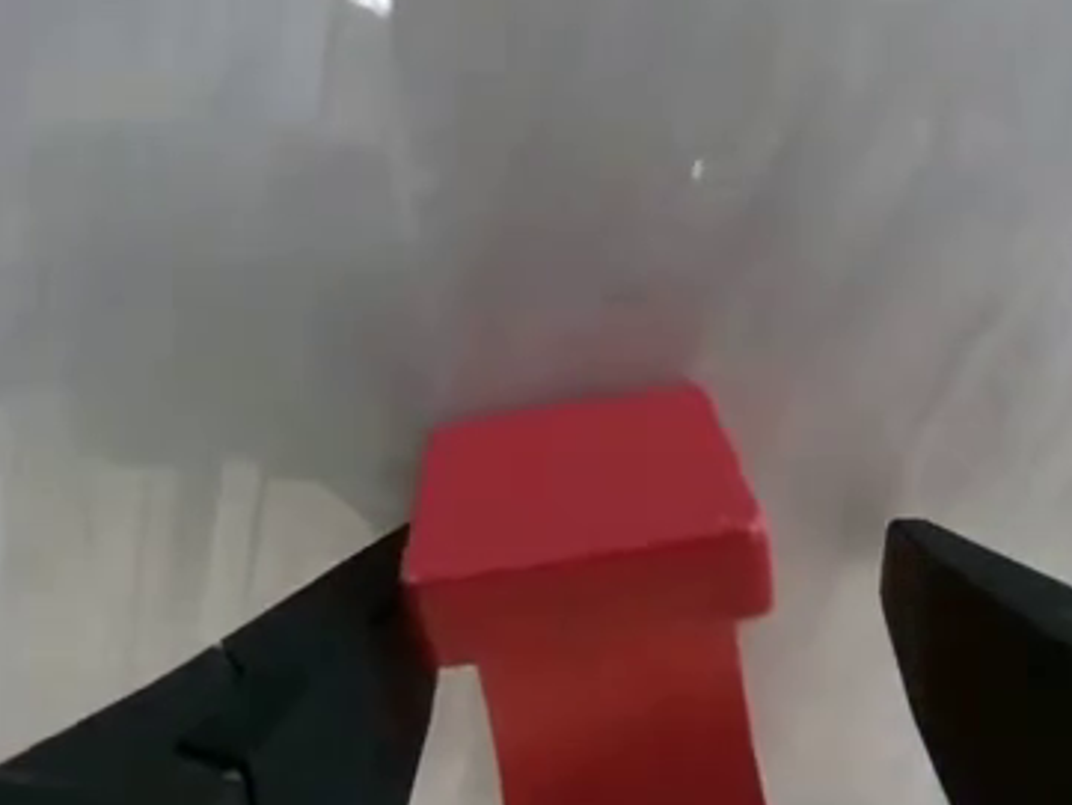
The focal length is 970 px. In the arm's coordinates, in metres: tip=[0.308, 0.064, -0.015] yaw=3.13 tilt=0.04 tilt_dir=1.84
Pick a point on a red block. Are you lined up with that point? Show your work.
Red block: pixel (586, 512)
Spot straight below the gripper: (685, 571)
Offset right in the image ≈ -0.011 m
Offset up in the image ≈ 0.020 m
Image right, in the arm's axes = (cos(yaw), sin(yaw)) = (cos(3.13), sin(3.13)) = (-1.000, 0.012)
Image up, in the arm's axes = (-sin(yaw), cos(yaw)) = (-0.012, -1.000)
Move = offset right × image right + offset up × image up = -0.011 × (-1.000, 0.012) + 0.020 × (-0.012, -1.000) = (0.011, -0.020) m
Target = tip + move = (0.308, 0.064) + (0.011, -0.020) = (0.319, 0.044) m
Distance to move = √(0.011² + (-0.020)²) = 0.023 m
Lined up (within 0.02 m)? 0.023 ≥ 0.02, so no
